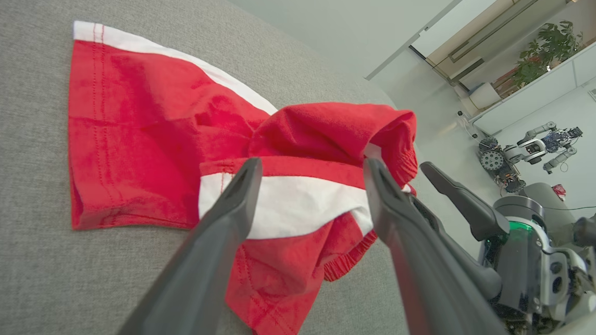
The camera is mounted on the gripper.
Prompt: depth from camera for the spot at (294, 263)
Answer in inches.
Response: 5.5in.

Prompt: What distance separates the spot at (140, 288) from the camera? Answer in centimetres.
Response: 14.2cm.

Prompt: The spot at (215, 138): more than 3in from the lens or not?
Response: Yep.

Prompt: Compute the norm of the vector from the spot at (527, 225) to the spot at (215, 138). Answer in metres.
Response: 0.239m.

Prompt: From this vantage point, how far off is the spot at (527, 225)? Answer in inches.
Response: 7.4in.

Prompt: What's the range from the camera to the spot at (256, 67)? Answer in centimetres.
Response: 28.2cm.

